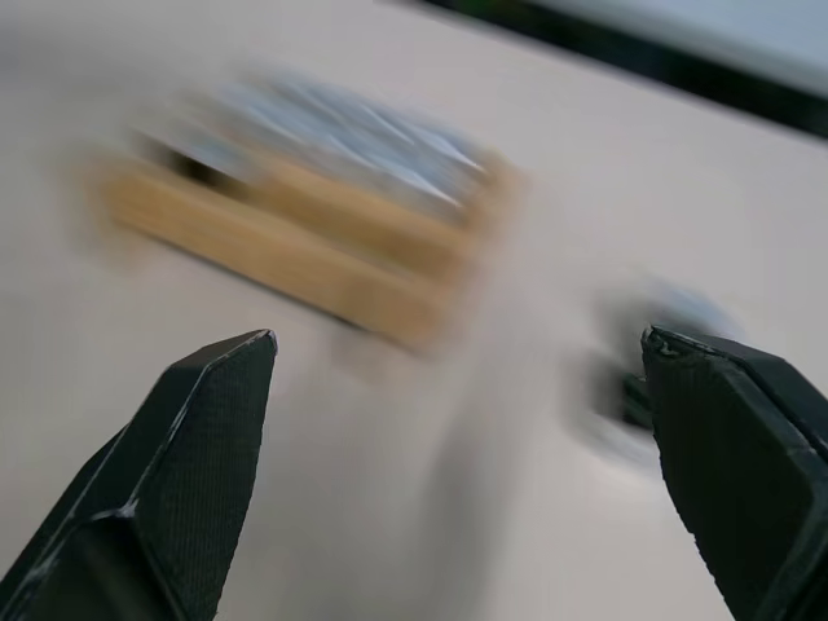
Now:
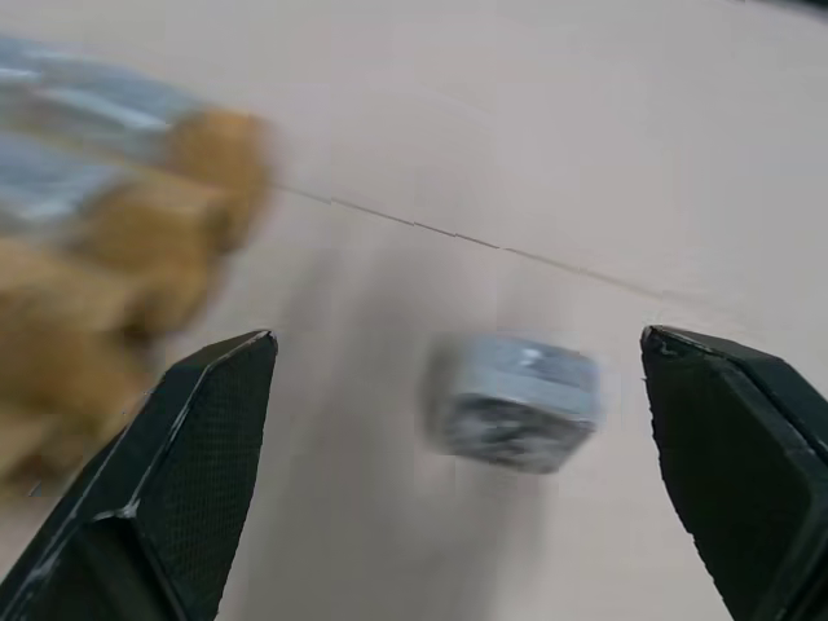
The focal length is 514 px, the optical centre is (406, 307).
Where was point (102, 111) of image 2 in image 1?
[394, 133]
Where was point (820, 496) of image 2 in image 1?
on the gripper
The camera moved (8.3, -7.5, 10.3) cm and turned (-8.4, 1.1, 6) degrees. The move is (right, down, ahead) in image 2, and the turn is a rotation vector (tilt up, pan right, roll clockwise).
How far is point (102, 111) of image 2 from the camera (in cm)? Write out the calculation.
In image 1: (394, 133)
Lens distortion: small
Without the rotation = (394, 133) rotated by (8.4, -1.1, -6) degrees = (360, 47)
Shift in x = 360 - 102 = 258 px
Pixels from centre = 360 - 406 = -46 px
Depth = (focal length × move right - pixels from centre × move ahead) / shift = (514 × 8.3 - (-46) × 10.3) / 258 = (4266.2 - (-473.8)) / 258 = 4740 / 258 = 18.4 cm
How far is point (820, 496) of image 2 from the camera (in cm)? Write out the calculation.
In image 1: it moves with the camera, so can't triangulate
Depth by eye ≈ 5.5 cm
